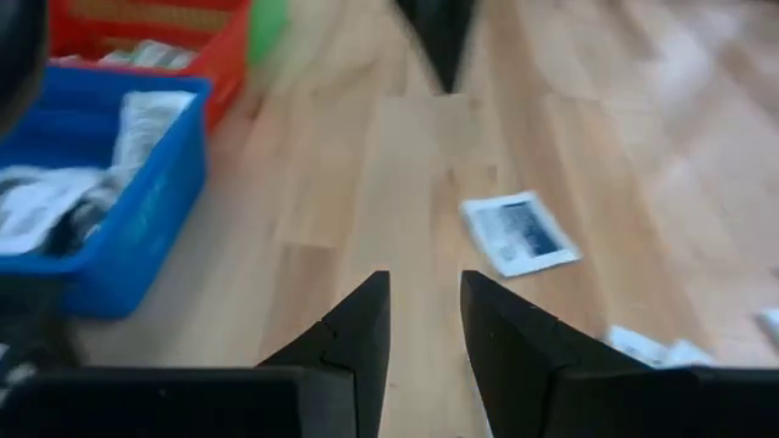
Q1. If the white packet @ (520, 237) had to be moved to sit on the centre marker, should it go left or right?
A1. left

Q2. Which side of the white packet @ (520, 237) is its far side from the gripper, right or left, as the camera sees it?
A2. right

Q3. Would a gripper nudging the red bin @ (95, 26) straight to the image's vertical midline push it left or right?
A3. right

